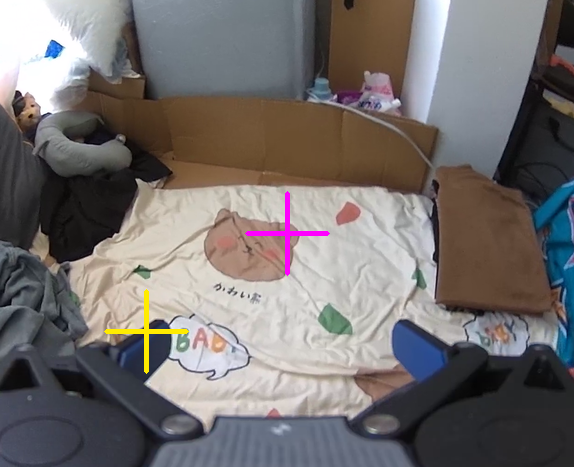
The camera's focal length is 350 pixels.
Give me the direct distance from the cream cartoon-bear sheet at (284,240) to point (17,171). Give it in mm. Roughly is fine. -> Around 693 millimetres.
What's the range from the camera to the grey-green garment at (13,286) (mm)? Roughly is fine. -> Around 511 millimetres.
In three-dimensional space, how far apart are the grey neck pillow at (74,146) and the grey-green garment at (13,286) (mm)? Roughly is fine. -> Around 388 millimetres.
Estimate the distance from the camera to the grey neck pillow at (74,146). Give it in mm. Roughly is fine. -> Around 730 millimetres.
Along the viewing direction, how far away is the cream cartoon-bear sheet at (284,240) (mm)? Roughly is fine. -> Around 773 millimetres.
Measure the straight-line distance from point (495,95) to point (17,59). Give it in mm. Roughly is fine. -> Around 1218 millimetres.
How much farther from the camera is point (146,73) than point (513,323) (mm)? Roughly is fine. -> Around 246 millimetres.
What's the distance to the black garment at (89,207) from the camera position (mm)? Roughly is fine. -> Around 734 millimetres.
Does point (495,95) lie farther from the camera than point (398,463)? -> Yes.
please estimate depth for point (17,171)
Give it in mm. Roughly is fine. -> Around 653 millimetres.
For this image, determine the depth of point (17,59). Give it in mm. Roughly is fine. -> Around 621 millimetres.
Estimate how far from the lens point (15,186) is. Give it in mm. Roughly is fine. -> Around 645 millimetres.
